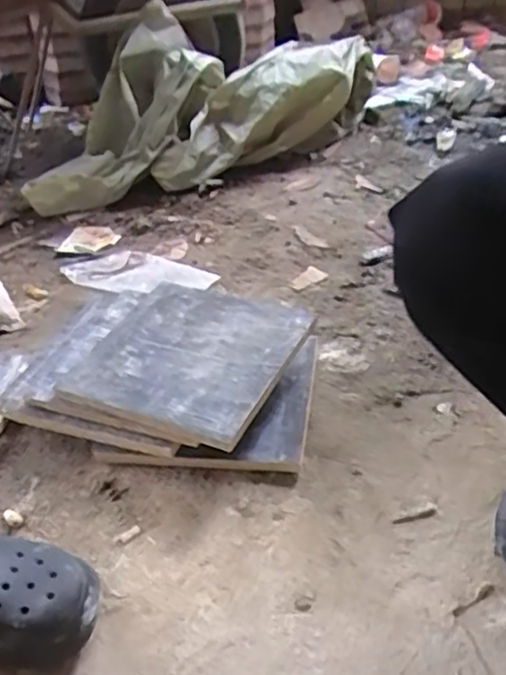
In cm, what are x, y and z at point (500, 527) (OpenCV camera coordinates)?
(25.5, 19.6, 67.2)

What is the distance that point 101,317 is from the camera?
928 mm

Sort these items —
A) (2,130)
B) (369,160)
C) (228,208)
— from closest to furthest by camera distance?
(228,208), (369,160), (2,130)

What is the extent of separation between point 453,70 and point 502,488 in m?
1.598

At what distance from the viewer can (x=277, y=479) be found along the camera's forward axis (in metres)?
0.751

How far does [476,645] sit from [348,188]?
981 mm

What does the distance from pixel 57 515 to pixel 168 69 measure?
0.970 meters

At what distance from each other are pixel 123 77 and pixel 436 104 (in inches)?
29.84

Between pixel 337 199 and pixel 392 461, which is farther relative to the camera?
pixel 337 199

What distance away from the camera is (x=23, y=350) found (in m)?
0.985

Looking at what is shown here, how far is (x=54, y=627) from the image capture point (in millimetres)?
577

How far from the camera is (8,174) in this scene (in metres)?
1.540

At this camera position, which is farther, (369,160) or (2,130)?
(2,130)

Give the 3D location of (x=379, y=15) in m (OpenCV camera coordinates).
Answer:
(0.417, -1.060, 2.196)

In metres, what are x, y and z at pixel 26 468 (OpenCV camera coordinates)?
(-0.285, 0.164, 0.808)

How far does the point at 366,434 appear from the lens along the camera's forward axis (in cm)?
80.4

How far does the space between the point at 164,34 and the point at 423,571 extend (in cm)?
115.7

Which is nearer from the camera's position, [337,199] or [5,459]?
[5,459]

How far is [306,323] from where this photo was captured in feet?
2.747

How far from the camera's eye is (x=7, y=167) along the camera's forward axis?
61.51 inches

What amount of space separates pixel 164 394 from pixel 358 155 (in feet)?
3.221

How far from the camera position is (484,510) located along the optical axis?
2.313ft

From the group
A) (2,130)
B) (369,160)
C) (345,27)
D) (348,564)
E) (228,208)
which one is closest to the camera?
(348,564)
